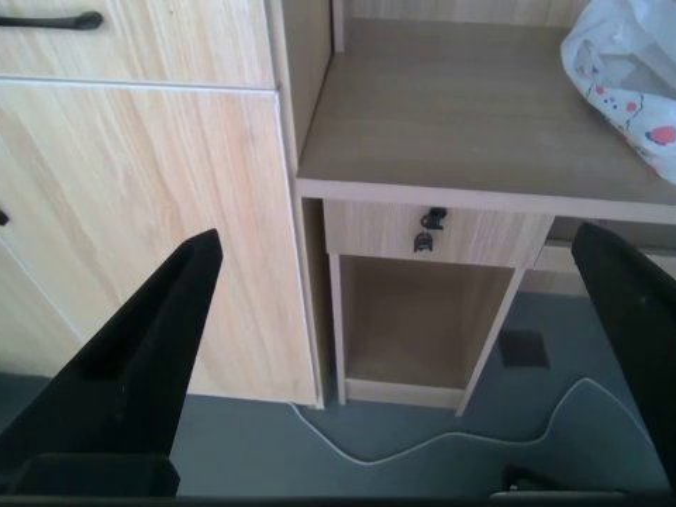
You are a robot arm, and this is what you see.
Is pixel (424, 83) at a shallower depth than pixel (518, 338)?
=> yes
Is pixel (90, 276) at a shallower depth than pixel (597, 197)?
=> no
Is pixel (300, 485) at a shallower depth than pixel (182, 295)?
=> no
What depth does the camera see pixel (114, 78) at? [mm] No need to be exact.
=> approximately 476 millimetres
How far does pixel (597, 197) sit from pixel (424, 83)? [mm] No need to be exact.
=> approximately 302 millimetres
